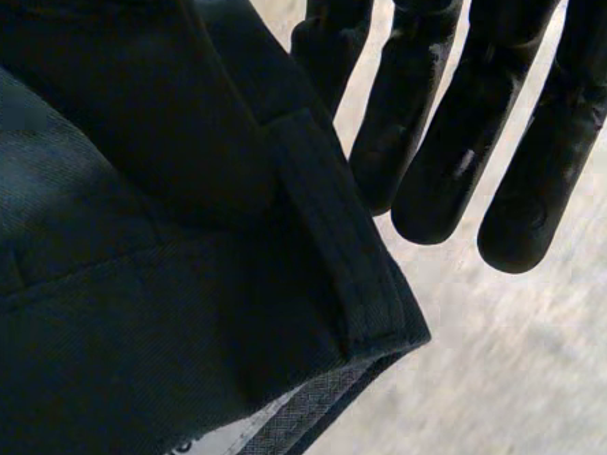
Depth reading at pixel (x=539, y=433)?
~56.4 cm
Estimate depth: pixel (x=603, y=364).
~56.7 cm
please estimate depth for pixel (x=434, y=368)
~61.5 cm
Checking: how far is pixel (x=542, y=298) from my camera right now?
~60.5 cm
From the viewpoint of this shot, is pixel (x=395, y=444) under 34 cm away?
No
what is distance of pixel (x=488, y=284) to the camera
~62.6 cm
